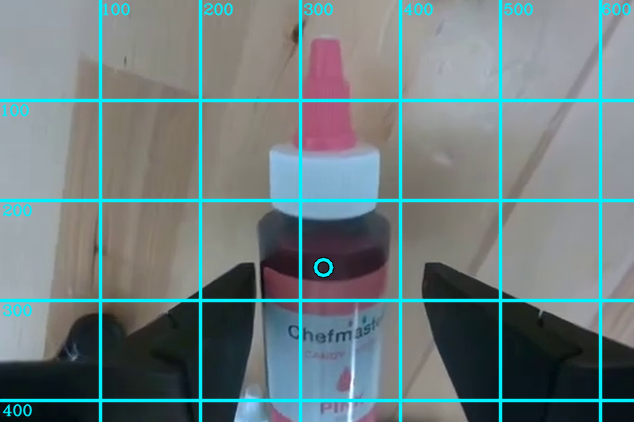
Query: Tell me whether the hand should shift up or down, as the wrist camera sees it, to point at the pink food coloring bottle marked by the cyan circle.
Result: Up.
